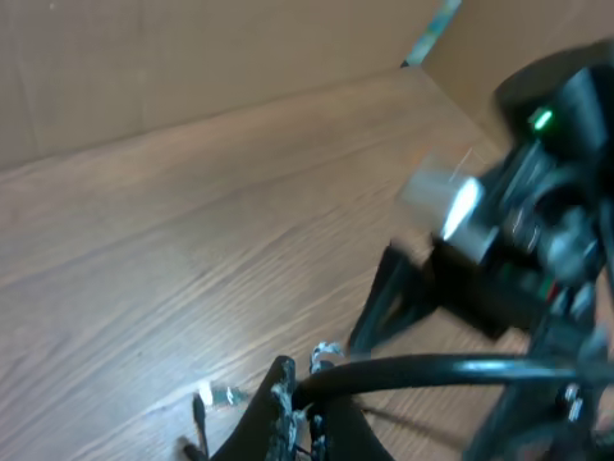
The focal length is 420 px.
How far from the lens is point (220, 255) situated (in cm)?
59.8

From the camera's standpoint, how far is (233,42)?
0.636m

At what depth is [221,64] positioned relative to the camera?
65.7 centimetres

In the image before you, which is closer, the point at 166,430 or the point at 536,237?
the point at 536,237

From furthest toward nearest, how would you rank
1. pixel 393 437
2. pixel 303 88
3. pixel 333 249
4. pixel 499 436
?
pixel 303 88
pixel 333 249
pixel 393 437
pixel 499 436

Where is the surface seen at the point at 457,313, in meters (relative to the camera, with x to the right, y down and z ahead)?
(0.100, 0.055, 0.275)

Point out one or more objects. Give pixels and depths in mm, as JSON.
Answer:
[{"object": "brown board wall", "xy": [92, 64], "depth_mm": 524}]

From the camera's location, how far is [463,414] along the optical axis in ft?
1.939

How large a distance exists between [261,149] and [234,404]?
16.60 inches

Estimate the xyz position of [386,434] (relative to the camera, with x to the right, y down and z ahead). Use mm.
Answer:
(105, 267, 541)

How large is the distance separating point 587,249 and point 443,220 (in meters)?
0.105

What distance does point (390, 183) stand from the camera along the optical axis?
794mm

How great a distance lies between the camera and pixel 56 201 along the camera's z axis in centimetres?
55.9

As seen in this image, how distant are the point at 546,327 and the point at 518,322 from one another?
0.097 feet

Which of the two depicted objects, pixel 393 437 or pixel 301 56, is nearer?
pixel 393 437

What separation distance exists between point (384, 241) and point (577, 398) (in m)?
0.522

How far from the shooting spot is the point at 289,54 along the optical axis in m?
0.736

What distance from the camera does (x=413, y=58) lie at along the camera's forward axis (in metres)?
1.034
